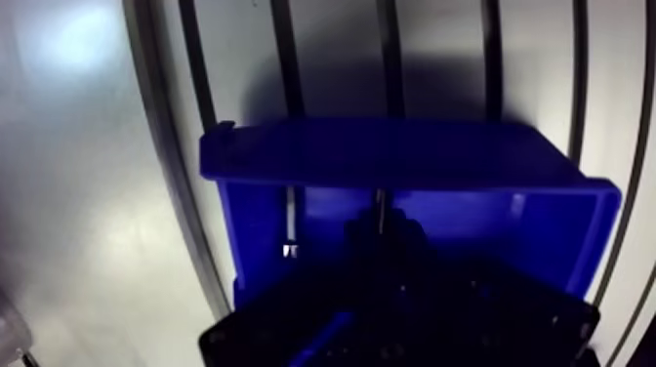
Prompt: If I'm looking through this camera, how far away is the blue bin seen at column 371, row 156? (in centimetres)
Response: Looks like 13.4 centimetres.

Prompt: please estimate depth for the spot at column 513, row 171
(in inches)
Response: Approximately 4.6 inches.

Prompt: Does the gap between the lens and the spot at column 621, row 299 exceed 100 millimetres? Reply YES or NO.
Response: YES

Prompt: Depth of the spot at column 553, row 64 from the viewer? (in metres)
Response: About 0.150 metres from the camera.

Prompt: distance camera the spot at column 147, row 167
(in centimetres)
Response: 20.4 centimetres from the camera.

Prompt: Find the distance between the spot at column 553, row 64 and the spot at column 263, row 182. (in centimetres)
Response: Straight line: 14.9 centimetres.

